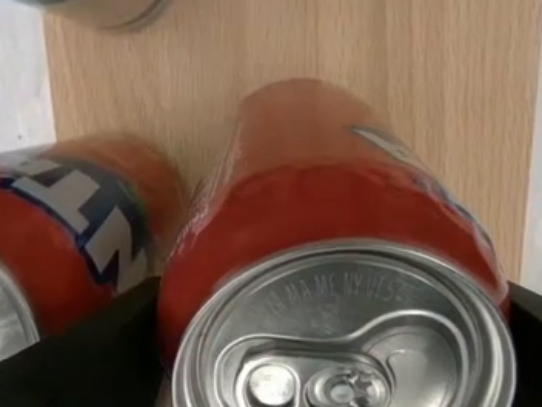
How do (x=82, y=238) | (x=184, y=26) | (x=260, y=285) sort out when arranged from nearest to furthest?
(x=260, y=285) → (x=82, y=238) → (x=184, y=26)

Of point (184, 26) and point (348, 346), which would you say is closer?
point (348, 346)

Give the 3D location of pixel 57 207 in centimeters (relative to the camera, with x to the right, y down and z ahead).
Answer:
(-4.4, 0.1, 10.2)

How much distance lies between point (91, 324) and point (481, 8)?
0.18 m

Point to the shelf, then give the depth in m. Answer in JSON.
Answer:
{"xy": [445, 67], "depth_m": 0.197}

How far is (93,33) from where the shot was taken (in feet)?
0.64

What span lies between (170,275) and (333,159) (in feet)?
0.11

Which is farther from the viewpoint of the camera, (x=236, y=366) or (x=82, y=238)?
(x=82, y=238)

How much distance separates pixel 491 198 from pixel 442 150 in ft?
0.10

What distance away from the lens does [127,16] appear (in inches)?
6.51

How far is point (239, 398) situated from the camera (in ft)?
0.25

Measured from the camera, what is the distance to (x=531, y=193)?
0.25 metres

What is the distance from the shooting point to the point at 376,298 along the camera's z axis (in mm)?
73

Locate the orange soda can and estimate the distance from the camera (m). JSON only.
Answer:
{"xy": [331, 330], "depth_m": 0.074}

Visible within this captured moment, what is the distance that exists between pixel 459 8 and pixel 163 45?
11.5 centimetres

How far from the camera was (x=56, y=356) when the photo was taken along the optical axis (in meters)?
0.07

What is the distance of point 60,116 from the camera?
19.9 cm

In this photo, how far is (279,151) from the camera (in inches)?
3.66

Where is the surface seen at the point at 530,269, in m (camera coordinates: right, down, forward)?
(0.135, 0.034, 0.259)
